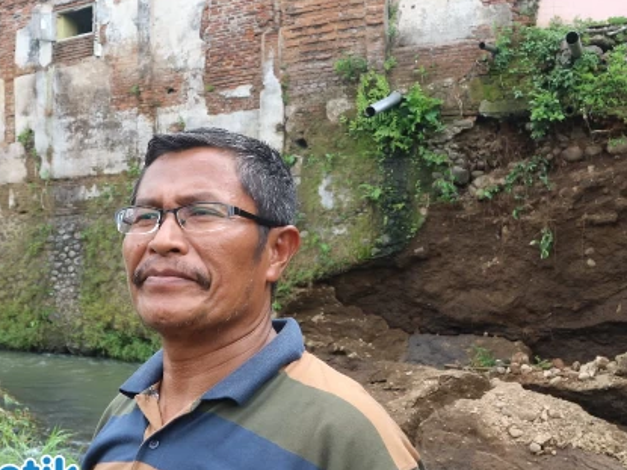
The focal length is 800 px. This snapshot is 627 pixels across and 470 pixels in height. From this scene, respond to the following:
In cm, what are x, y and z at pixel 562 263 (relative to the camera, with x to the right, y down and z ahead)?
(289, 33, 932)

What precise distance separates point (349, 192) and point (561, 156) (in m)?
2.68

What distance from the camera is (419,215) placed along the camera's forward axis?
9932 mm

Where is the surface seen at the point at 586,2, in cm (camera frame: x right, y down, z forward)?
(337, -287, 994)

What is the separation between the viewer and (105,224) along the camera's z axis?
511 inches

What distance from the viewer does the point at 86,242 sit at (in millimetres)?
13149

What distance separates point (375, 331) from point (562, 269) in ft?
7.97

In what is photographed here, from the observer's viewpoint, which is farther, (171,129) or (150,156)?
(171,129)

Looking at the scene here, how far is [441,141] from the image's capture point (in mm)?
9922

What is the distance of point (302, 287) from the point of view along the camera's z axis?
10.4m

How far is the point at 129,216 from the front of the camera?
1.71m

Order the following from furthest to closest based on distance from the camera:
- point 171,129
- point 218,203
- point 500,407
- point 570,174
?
point 171,129 > point 570,174 > point 500,407 > point 218,203

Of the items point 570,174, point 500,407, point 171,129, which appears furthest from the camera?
point 171,129

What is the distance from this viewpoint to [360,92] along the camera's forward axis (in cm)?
1027

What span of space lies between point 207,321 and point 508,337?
8.50 meters

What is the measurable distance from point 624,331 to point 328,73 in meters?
5.00

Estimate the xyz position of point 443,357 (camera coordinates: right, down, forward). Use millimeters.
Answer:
(1553, 1463, 9581)

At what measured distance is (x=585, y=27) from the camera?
9219 millimetres

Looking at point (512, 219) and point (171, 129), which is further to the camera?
point (171, 129)

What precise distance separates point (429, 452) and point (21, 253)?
9.64 meters

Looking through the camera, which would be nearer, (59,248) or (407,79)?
(407,79)

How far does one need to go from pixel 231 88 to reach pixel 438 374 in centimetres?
572

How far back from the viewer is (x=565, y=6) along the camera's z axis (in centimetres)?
992
